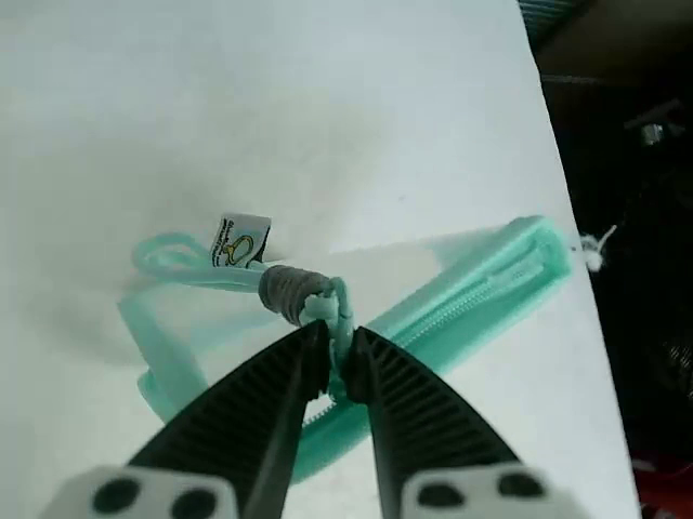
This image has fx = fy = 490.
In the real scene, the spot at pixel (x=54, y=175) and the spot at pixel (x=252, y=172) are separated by 4.5 inches, point to point.
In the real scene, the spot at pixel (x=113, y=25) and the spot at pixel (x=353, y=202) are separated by 7.5 inches, point to point.
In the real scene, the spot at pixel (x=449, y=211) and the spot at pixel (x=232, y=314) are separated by 7.8 inches, point to point.
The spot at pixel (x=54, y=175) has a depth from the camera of 11.0 inches.
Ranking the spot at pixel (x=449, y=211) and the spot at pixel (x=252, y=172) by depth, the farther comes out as the spot at pixel (x=449, y=211).
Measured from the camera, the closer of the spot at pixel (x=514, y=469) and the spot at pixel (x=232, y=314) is the spot at pixel (x=514, y=469).
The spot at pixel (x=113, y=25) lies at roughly 12.0 inches from the camera.
